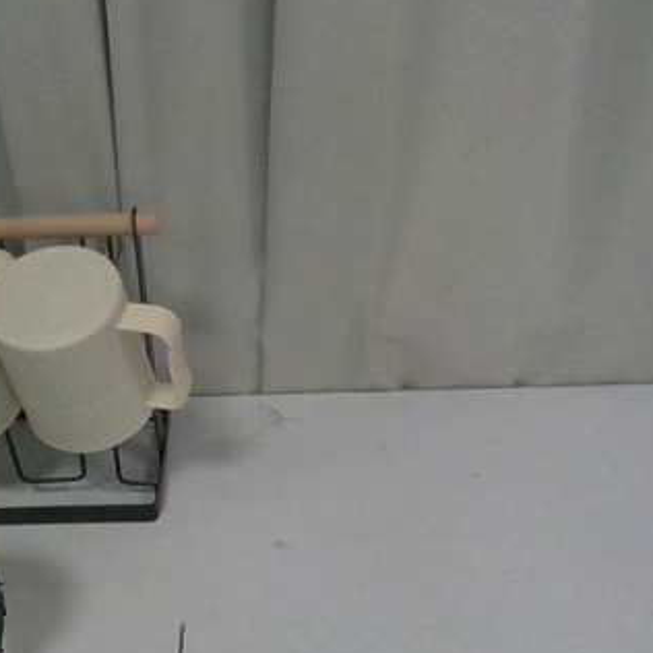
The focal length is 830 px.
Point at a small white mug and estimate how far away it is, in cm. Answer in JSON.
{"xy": [65, 327], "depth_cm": 42.4}
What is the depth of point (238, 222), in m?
0.556
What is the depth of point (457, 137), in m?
0.522
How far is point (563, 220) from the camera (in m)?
0.557
